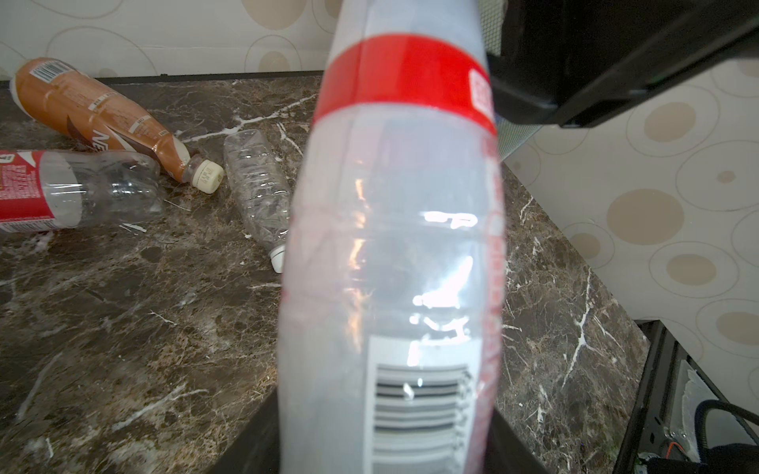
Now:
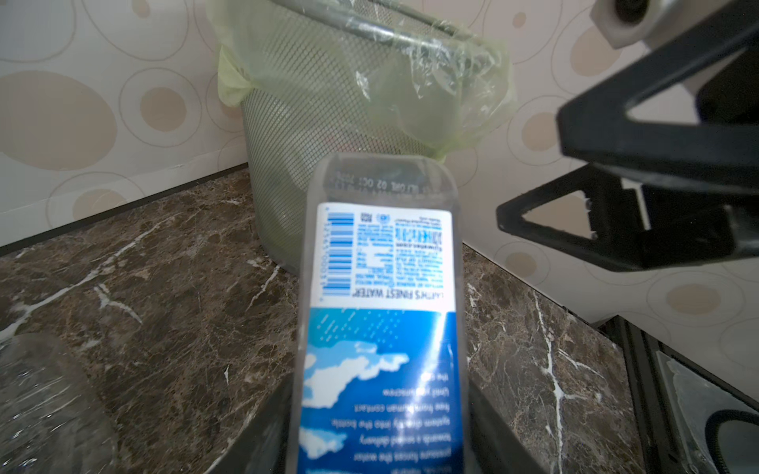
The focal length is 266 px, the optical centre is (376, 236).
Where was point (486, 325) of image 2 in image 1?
[540, 272]
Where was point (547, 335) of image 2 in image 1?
[588, 302]
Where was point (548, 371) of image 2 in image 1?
[579, 324]
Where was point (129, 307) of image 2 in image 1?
[297, 146]
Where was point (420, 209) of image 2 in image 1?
moved
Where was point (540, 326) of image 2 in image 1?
[585, 294]
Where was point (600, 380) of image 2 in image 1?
[620, 352]
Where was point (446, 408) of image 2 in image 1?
moved
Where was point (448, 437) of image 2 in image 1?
moved
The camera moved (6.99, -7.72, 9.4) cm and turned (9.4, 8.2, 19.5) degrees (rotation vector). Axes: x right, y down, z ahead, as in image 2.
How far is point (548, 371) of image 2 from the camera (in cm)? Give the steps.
Match in image 1: (579, 324)
Lens distortion: small, but non-square pixels can throw off triangulation
Depth by eye ~ 37.2 cm
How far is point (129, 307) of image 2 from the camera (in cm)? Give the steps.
Match in image 1: (297, 146)
Lens distortion: small
With the camera's turn undone = (297, 146) rotated by (-9.4, -8.2, -19.5) degrees = (238, 226)
Disparity in x = 238 - 129 = 109 px
Pixels from centre = 238 - 376 = -138 px
Depth = (focal length * move right - pixels from centre * move ahead) / disparity = (266 * 6.99 - (-138) * 9.4) / 109 = (1859.34 - (-1297.2)) / 109 = 3156.54 / 109 = 29.0 cm
